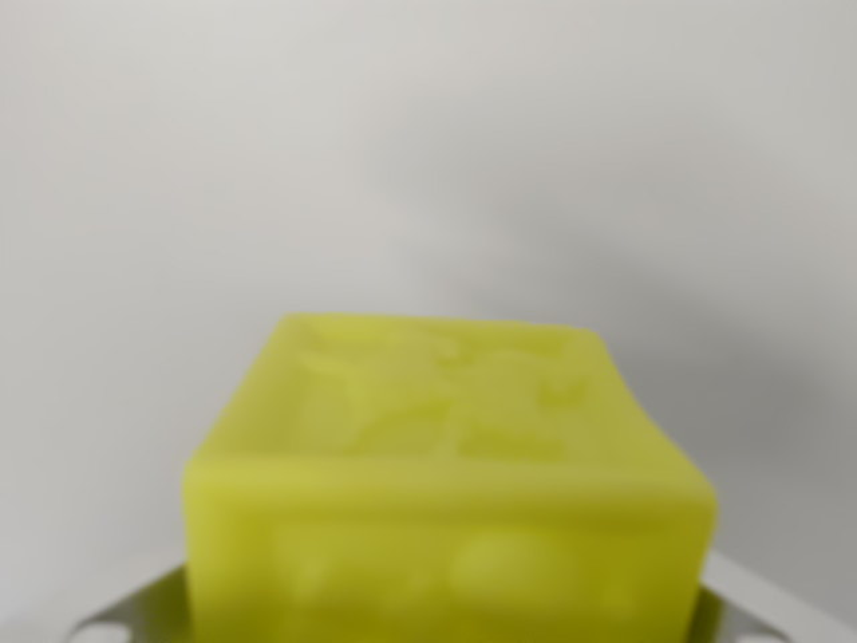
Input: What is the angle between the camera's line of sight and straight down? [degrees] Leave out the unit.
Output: 16
